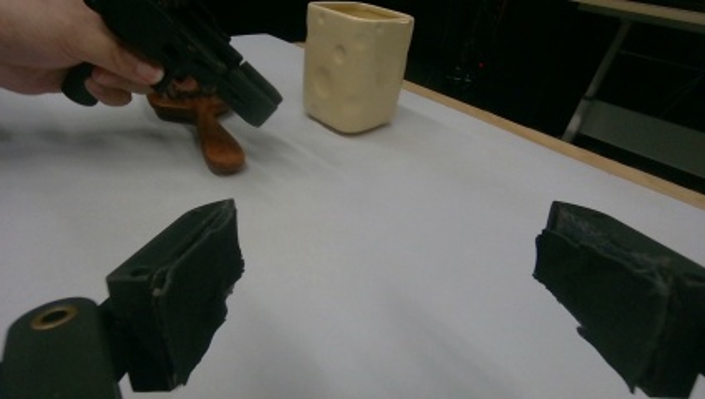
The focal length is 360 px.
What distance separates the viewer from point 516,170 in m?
0.355

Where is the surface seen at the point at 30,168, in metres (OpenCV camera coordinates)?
(-0.235, -0.022, 0.262)

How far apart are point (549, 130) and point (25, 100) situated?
5.766 feet

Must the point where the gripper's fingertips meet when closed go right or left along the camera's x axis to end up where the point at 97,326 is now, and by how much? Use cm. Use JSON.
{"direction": "left", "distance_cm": 5.0}

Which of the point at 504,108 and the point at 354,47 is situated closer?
the point at 354,47

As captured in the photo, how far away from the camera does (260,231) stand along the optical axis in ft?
0.778

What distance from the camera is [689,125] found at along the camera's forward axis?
130.5 centimetres

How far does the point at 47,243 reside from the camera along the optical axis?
0.681 feet

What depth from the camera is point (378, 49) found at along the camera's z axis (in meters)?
0.320

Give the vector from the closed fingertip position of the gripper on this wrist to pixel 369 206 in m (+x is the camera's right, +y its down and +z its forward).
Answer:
(0.005, 0.000, 0.163)

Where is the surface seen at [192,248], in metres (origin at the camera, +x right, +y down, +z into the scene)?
(-0.032, 0.010, 0.072)

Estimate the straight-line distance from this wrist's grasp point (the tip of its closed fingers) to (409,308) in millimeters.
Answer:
108

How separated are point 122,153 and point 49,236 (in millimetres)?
100

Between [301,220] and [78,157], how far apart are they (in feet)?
0.614

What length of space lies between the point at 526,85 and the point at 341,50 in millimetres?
1571

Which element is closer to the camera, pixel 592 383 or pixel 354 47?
pixel 592 383

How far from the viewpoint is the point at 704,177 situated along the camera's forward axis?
1.342m

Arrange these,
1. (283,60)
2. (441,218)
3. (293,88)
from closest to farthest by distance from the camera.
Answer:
1. (441,218)
2. (293,88)
3. (283,60)

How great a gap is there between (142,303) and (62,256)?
18.8 centimetres

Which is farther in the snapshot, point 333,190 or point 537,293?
point 333,190

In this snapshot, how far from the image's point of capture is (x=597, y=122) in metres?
1.484

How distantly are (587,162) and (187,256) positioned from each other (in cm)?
49.3

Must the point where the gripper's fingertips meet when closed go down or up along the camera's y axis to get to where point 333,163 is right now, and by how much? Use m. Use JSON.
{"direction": "up", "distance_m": 0.038}

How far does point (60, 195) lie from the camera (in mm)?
242

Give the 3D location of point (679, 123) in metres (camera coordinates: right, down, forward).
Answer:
(1.205, -0.277, 1.322)

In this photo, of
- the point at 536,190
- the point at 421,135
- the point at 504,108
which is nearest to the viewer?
the point at 536,190

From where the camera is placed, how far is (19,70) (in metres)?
0.241
